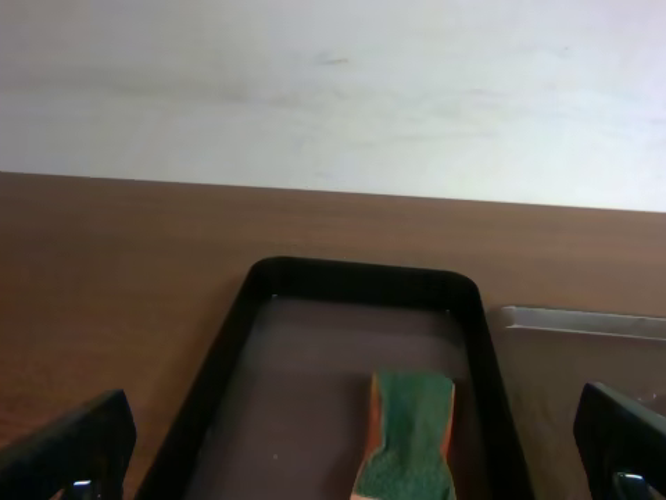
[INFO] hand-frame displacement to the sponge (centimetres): 2.5 to the right, 13.7 down, 9.1 forward
